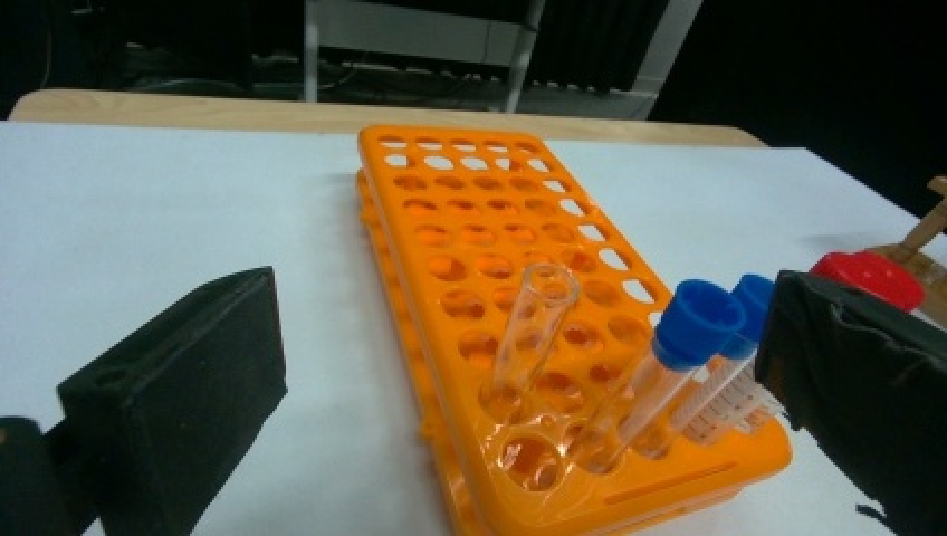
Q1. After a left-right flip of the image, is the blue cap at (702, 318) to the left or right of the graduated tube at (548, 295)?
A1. Left

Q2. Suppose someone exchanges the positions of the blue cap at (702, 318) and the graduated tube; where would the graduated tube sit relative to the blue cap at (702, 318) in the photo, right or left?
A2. Right

